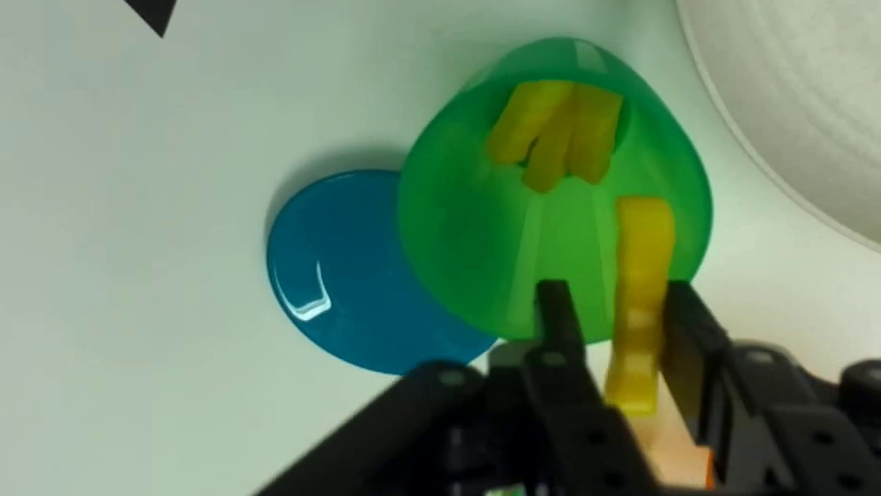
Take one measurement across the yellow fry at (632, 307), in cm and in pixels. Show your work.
Real size ≈ 1.1 cm
Edge pixels: (615, 306), (663, 309)
Size in pixels = √((663 − 615)² + (309 − 306)²) = 48 px
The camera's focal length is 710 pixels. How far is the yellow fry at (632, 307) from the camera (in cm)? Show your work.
Distance from the camera = focal length × real size ÷ size in pixels = 710 × 1.1 ÷ 48 = 16.3 cm
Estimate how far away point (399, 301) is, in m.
0.285
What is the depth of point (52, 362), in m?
0.341
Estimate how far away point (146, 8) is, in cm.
24.0
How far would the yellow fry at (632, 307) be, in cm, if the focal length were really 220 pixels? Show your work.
Distance from the camera = focal length × real size ÷ size in pixels = 220 × 1.1 ÷ 48 = 5.0 cm
